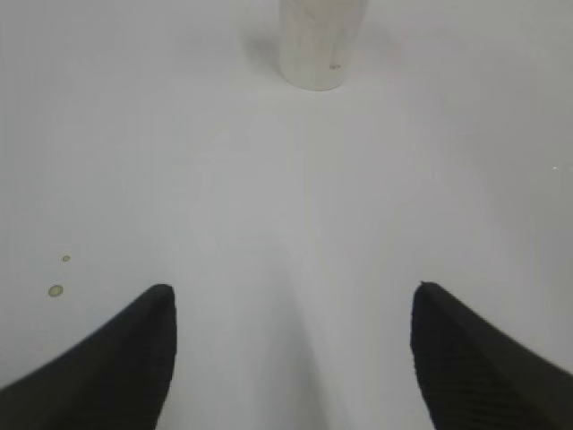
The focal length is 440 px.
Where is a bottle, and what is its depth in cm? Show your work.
Location: (319, 29)
Opposite edges: (279, 45), (352, 45)
Size in pixels = 352 - 279 = 73 px
Actual size ≈ 5.2 cm
Distance = focal length × actual size / size in pixels = 440 × 5.2 / 73 = 31.3 cm
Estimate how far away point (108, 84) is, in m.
0.314
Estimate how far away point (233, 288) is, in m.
0.215
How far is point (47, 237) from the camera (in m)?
0.224
